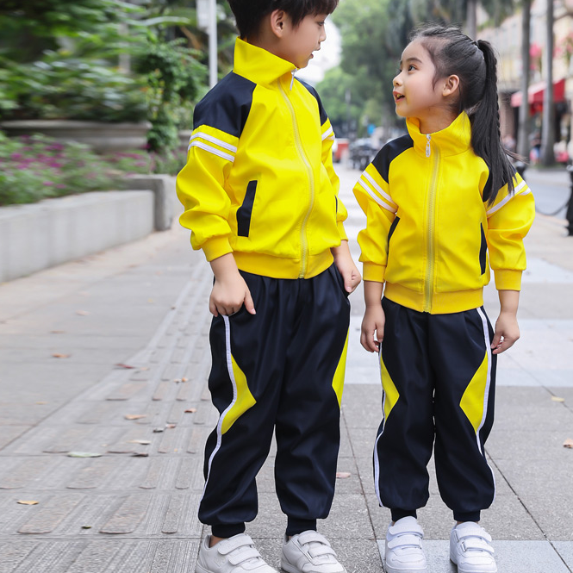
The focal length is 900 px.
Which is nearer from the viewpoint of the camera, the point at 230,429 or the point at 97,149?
the point at 230,429

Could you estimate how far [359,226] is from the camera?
14.6 meters

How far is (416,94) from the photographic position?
268 cm

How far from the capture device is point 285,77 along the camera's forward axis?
103 inches

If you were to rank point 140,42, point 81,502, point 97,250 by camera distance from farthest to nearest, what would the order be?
point 140,42, point 97,250, point 81,502

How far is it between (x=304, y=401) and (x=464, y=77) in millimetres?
1089

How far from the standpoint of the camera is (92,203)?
33.5 ft

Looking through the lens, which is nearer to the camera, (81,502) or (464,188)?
(464,188)

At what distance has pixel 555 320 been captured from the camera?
696cm

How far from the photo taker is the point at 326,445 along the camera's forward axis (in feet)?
8.94

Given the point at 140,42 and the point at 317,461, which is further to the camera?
the point at 140,42

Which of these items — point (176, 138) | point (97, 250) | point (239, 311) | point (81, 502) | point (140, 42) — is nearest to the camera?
point (239, 311)

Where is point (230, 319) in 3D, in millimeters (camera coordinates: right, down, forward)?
(-160, 93, 2574)

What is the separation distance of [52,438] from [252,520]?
1.43 metres

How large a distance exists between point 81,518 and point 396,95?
70.2 inches

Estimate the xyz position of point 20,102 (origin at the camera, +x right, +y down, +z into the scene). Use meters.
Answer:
(-3.65, -2.52, 12.38)

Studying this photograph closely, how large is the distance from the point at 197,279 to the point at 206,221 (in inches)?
245

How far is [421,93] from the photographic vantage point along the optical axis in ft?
8.79

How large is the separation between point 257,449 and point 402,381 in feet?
1.60

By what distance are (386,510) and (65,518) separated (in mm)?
1136

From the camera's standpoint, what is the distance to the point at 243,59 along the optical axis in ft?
8.48

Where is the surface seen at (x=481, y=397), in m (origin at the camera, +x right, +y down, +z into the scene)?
(0.60, 0.34, 2.76)

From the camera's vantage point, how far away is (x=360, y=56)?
7276 centimetres
